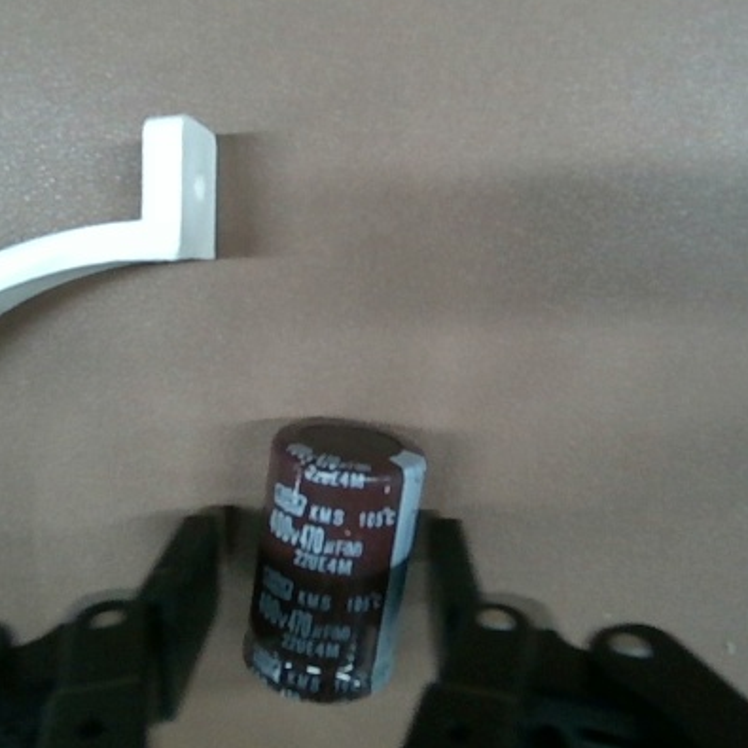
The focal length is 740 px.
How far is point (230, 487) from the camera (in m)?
0.158
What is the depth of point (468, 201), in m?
0.150
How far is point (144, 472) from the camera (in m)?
0.158
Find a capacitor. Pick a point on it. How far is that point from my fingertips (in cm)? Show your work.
Where the fingertips would meet: pixel (319, 582), depth ~ 16.4 cm
Capacitor: pixel (334, 553), depth ~ 13.0 cm
Forward = object depth - fingertip depth = 13.0 - 16.4 = -3.4 cm
Right of the fingertips ~ 0.5 cm
Down from the fingertips ~ -1.8 cm
Straight-line distance = sqrt(forward**2 + right**2 + down**2) = sqrt((-3.4)**2 + 0.5**2 + (-1.8)**2) = 3.9 cm
